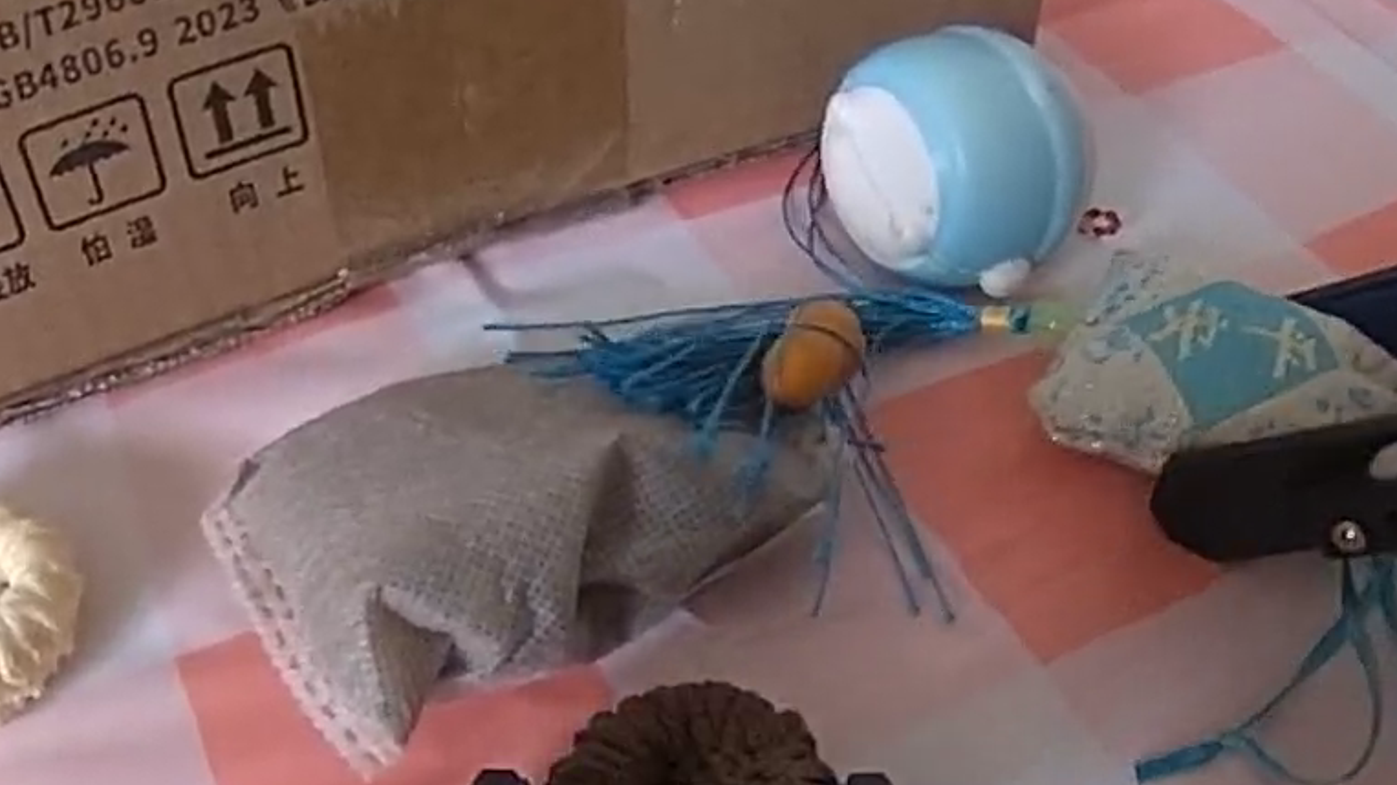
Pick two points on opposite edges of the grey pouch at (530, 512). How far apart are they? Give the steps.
Real span ≈ 4.6 cm
Endpoints: (457, 369), (603, 656)
Span in the image = √((603 - 457)² + (656 - 369)²) = 322 px
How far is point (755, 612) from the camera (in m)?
0.195
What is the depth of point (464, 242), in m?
0.243
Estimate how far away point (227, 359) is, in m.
0.230
